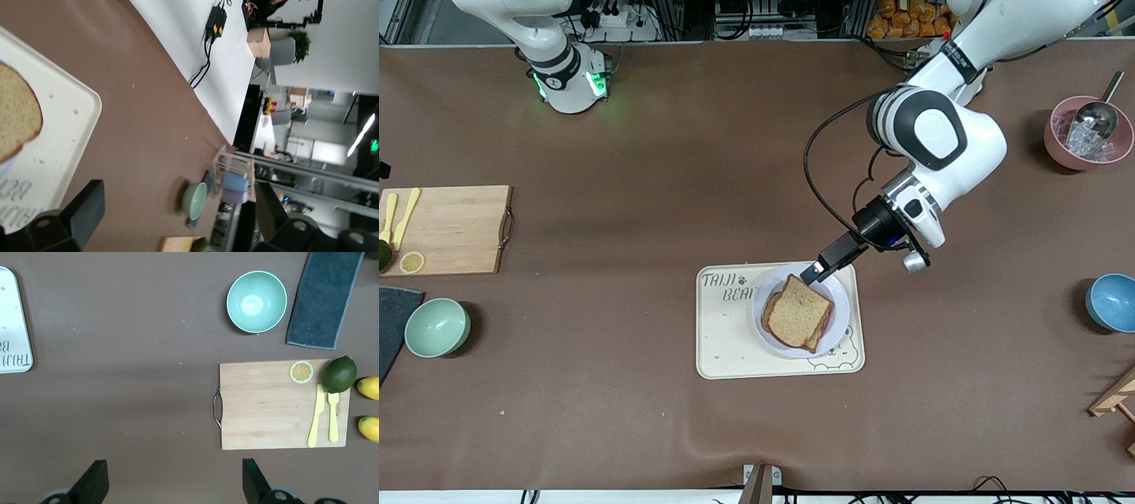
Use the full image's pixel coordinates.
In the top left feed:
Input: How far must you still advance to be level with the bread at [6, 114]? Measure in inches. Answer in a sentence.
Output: The fingertips would draw even with the bread at [6, 114] after a forward move of 4.8 inches.
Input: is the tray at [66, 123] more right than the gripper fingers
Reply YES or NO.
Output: NO.
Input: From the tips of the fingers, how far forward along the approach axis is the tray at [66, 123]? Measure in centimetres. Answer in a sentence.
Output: Depth-wise, along the approach, the tray at [66, 123] lies in front of the fingers by 29.0 centimetres.
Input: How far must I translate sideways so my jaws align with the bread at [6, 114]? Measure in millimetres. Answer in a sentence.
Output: The TCP must translate sideways to align with the bread at [6, 114], by 202 millimetres left.
